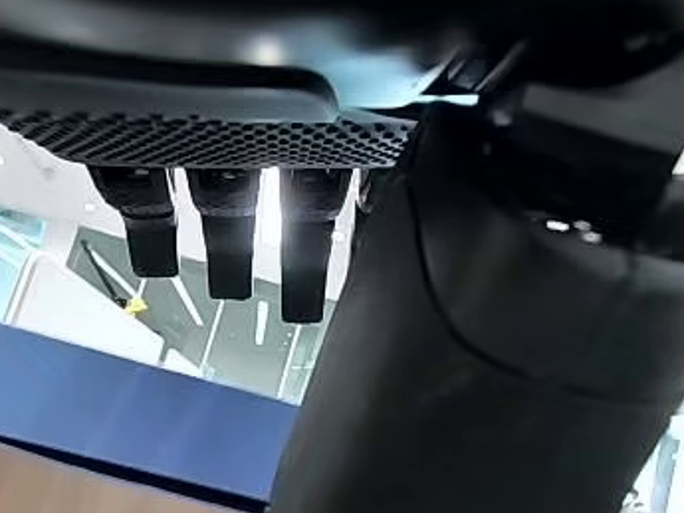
Give me the range from the camera to the spot at [345, 321]. Reply in plain English.
Answer: Depth: 0.077 m.
Give me the range from the camera to the spot at [342, 512]. Reply in plain English.
Answer: Depth: 0.077 m.
Give me the range from the camera to the spot at [365, 424]. Reply in plain English.
Answer: Depth: 0.075 m.
Give me the range from the camera to the spot at [326, 428]. Reply in plain English.
Answer: Depth: 0.078 m.
Give me the range from the camera to the spot at [449, 498]. Reply in plain English.
Answer: Depth: 0.073 m.
Give me the range from the camera to the spot at [278, 129]. Reply in plain English.
Answer: Depth: 0.082 m.
What's the camera's distance to the spot at [615, 379]? Reply in plain English.
Answer: Depth: 0.063 m.
Calculate the distance from the spot at [326, 428] to the spot at [365, 424]. Reply in plain English.
Answer: I get 0.006 m.
